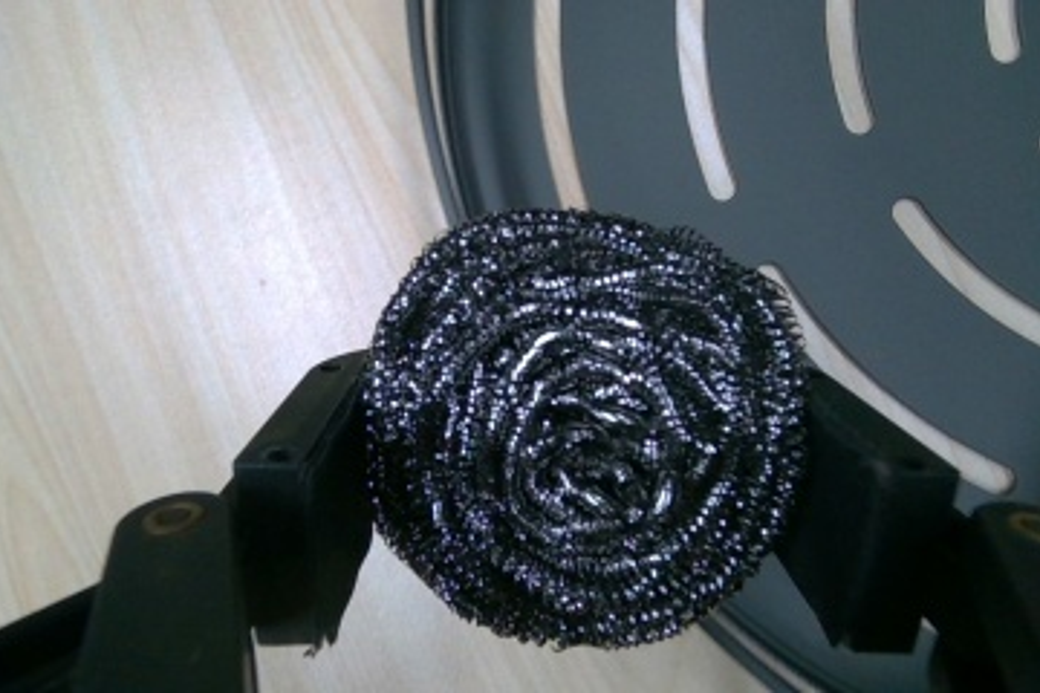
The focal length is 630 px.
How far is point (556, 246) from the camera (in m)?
0.075
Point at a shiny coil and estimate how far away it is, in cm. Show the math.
Pixel: (587, 382)
Opposite edges: (368, 428), (801, 428)
Apparent size = 801 - 368 = 433 px
Real size ≈ 5.2 cm
Distance from the camera = focal length · real size / apparent size = 630 · 5.2 / 433 = 7.6 cm
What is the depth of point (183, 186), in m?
0.192
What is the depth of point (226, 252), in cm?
19.1
